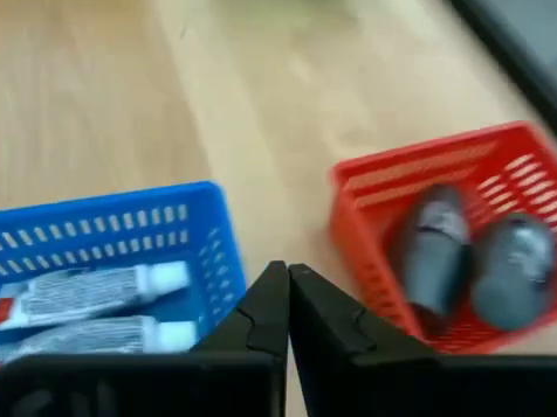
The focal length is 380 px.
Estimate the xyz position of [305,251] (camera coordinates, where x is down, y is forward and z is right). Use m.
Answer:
(0.028, 0.246, 0.017)

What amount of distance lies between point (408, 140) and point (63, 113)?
0.261 m

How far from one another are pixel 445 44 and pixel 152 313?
1.193 feet

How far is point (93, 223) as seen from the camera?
0.178m

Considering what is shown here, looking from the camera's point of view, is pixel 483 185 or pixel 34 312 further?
pixel 483 185

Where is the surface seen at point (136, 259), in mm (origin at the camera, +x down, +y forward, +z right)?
(29, 211, -82)

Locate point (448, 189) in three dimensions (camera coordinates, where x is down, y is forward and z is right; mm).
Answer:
(-12, 243, 104)

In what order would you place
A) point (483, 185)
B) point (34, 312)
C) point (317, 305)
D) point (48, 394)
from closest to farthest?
point (48, 394), point (317, 305), point (34, 312), point (483, 185)

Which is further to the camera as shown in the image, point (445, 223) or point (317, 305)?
point (445, 223)

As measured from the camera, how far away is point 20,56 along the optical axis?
0.270m

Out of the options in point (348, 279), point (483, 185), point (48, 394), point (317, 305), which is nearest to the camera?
point (48, 394)

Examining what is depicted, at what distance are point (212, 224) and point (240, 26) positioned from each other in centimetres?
22.5

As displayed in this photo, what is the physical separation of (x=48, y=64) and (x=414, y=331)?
0.993ft

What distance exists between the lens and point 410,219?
229 mm

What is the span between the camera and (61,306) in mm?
181

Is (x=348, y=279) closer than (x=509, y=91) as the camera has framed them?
Yes

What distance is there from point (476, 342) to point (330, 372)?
15.4cm

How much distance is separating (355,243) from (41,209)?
157 mm

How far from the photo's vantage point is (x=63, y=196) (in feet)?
0.745

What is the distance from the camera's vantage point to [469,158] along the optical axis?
260 mm

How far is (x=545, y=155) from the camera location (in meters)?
0.250

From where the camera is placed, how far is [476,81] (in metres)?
0.365

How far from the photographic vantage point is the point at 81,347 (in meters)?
0.171
